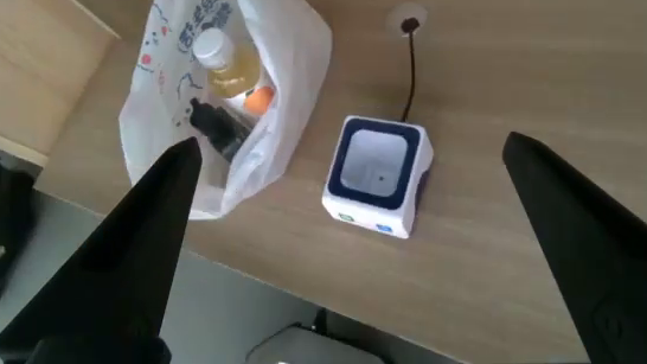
From the lens, point (x=601, y=279) is about 8.2 cm away.
From where the picture was taken, point (x=552, y=314) is about 36.3 cm away.
The distance from the camera to point (x=453, y=5) is 53.0 cm.
The photo places point (x=343, y=254) at a depth of 45.0 cm.
